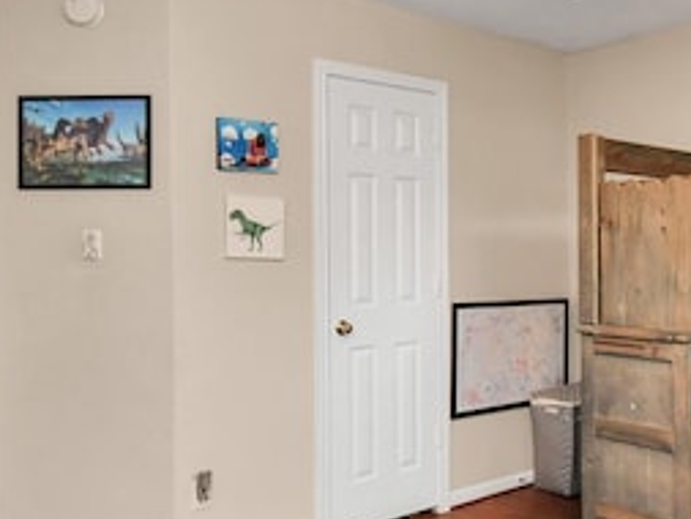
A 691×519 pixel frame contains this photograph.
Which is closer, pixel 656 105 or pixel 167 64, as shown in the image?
pixel 167 64

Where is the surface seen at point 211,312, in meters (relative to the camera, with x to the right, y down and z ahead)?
(-0.49, 0.20, 3.22)

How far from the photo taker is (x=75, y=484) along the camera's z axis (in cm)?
322

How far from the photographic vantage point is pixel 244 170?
129 inches

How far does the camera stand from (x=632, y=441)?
263 centimetres

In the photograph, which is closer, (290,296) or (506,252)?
(290,296)

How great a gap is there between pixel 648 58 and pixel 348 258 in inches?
72.8

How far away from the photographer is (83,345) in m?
3.20

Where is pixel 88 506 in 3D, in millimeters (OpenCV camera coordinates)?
(-923, 921, 3203)

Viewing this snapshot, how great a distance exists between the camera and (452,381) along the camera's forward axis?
390cm

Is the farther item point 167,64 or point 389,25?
point 389,25

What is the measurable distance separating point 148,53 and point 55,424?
4.71 feet

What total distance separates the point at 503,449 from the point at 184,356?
6.00 feet

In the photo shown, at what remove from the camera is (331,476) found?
352 centimetres

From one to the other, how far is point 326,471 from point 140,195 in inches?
54.5

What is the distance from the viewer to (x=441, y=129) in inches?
152

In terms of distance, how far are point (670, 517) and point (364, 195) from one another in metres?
1.90

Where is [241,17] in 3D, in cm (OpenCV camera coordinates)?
(-39, -97, 327)

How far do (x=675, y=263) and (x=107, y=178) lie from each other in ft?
6.90

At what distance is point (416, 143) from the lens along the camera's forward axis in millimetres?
3782

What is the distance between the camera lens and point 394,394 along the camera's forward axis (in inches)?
147
